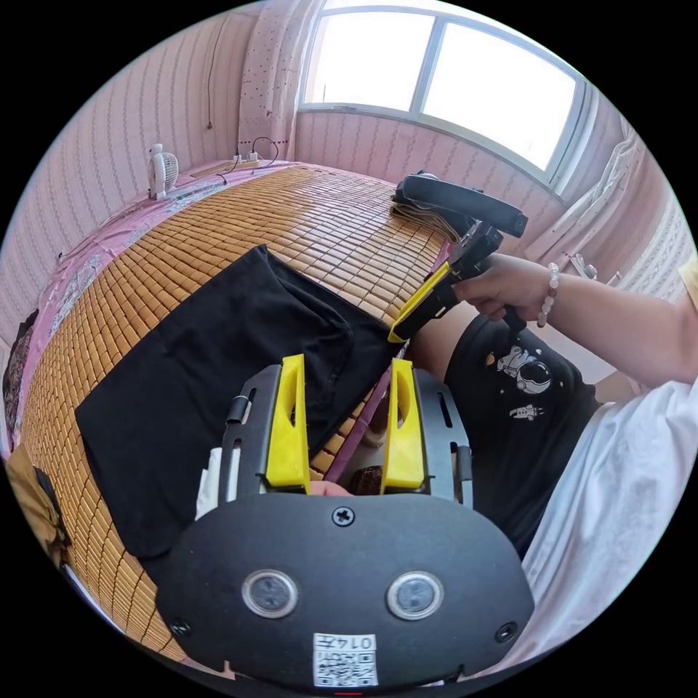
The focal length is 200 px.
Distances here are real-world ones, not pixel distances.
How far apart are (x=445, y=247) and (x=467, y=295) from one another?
41.9cm

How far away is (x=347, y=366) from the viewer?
0.248m

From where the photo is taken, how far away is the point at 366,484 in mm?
458

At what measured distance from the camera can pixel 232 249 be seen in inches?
13.40

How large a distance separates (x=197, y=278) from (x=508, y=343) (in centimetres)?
49.7

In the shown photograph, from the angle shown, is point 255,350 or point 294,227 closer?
point 255,350

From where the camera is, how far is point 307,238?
0.381 meters

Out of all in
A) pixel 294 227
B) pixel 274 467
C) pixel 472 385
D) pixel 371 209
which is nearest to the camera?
pixel 274 467

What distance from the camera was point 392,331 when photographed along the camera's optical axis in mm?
253

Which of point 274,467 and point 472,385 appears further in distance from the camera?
point 472,385

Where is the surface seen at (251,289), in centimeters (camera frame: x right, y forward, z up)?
(-14.7, 26.6, 9.5)

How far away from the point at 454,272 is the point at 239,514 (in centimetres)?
22.1

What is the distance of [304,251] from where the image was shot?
0.356 meters

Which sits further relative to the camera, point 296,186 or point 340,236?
point 296,186

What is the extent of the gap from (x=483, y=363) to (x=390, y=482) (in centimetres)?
21.7

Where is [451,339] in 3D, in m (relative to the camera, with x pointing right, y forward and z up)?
(0.141, 0.271, 0.023)

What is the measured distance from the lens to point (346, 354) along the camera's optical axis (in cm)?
24.6

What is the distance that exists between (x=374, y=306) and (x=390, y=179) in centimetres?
131.9

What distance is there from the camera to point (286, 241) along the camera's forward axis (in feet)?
1.204

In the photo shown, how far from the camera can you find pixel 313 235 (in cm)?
39.1

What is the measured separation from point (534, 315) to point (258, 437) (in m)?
0.258

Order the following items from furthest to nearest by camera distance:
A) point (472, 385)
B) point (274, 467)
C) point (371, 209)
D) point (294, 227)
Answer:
point (371, 209)
point (294, 227)
point (472, 385)
point (274, 467)

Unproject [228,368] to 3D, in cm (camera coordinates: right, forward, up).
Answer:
(-14.8, 21.8, -1.6)
